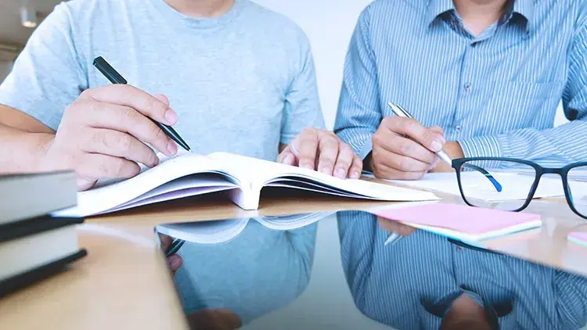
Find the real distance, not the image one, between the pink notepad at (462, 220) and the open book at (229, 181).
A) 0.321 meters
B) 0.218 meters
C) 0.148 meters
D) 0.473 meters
B
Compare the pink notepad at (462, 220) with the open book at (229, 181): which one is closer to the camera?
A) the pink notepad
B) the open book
A
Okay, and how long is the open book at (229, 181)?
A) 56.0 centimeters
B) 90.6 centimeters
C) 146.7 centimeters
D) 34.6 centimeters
D
